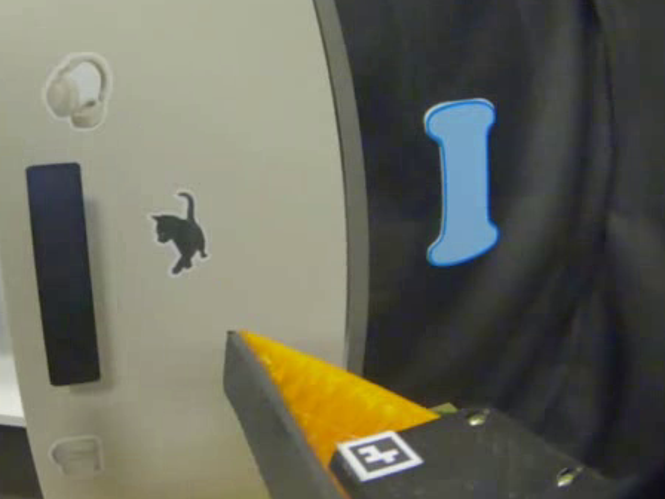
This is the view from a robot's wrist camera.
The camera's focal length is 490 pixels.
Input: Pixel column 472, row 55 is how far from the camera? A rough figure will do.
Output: Approx. 789 millimetres.
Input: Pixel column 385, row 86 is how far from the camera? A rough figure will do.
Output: Approx. 755 millimetres.
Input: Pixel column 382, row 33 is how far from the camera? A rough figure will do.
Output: Approx. 731 millimetres.
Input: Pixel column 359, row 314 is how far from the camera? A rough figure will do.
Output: Approx. 406 millimetres.
